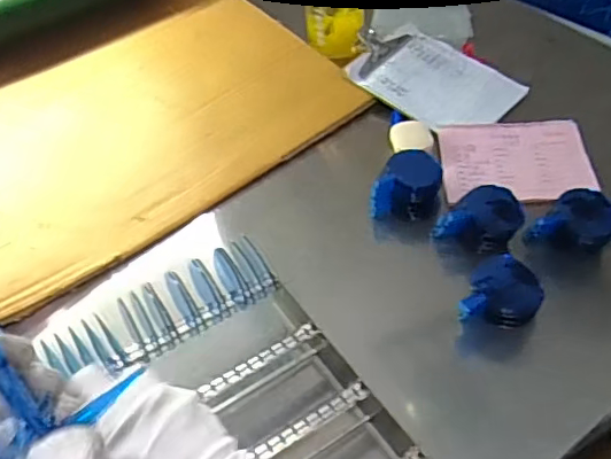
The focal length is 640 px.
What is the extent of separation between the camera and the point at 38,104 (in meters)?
0.939

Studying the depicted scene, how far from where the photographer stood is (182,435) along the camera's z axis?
1.159 feet

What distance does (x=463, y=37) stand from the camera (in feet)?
3.169

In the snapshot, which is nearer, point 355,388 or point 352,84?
point 355,388

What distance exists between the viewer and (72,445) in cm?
23.1

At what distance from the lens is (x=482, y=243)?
0.733 metres

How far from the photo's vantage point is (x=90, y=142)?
884 millimetres

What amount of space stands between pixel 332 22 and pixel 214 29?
0.611 ft

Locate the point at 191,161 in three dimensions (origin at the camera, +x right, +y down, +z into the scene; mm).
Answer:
(-150, -90, 846)

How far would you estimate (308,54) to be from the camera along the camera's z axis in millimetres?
956

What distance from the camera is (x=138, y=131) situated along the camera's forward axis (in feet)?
2.934

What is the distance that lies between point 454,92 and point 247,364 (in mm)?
506

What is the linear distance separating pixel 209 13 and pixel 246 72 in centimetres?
15.4

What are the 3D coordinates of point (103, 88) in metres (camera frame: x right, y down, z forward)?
(-0.297, -0.207, 0.950)

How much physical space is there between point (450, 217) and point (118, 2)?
648mm

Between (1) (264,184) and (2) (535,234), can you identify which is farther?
(1) (264,184)

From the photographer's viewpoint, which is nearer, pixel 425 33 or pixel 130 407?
pixel 130 407

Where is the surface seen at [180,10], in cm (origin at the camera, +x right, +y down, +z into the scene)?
(-19.9, -35.0, 103.1)

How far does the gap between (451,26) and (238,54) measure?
329 millimetres

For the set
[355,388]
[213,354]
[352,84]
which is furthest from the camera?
[352,84]

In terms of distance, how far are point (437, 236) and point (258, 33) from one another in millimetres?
460

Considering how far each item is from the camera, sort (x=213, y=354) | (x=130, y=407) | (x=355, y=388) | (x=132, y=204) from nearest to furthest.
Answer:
(x=130, y=407)
(x=355, y=388)
(x=213, y=354)
(x=132, y=204)

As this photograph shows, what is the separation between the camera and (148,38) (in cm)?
100.2
